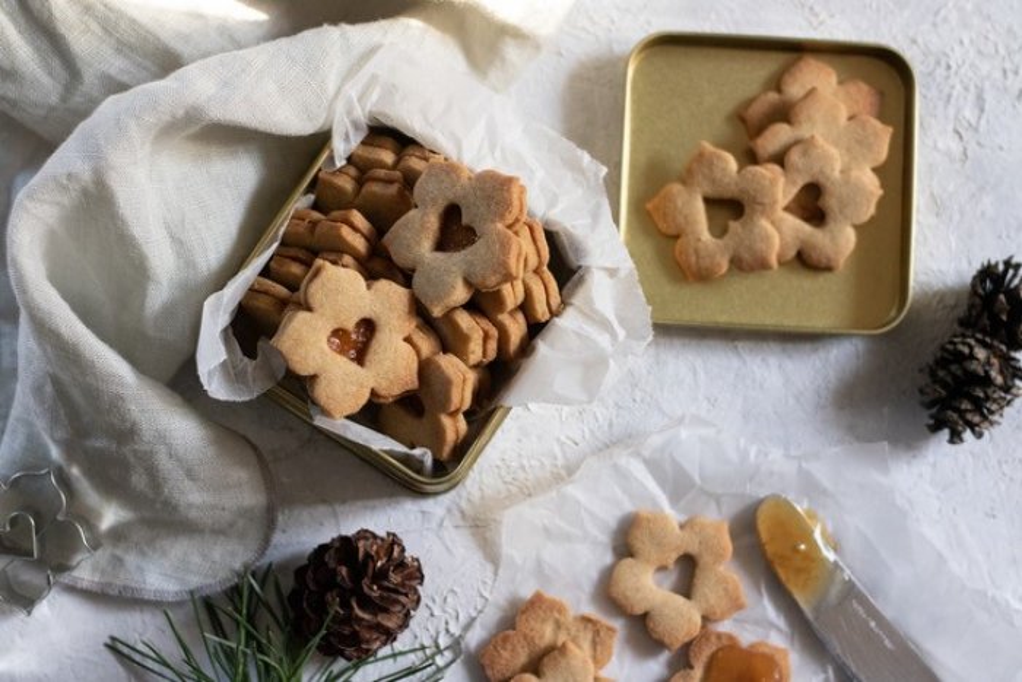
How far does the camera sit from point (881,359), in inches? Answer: I'd estimate 33.0 in.
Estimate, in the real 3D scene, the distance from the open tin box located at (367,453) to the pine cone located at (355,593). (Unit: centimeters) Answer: Just about 5.7 cm.
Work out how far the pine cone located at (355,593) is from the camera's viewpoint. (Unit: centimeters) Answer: Looks like 78.1 cm.
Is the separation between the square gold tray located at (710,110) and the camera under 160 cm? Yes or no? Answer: Yes.
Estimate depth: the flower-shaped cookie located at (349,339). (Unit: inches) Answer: The camera is 29.6 in from the flower-shaped cookie located at (349,339).
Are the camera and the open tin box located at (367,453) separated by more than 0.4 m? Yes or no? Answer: Yes.
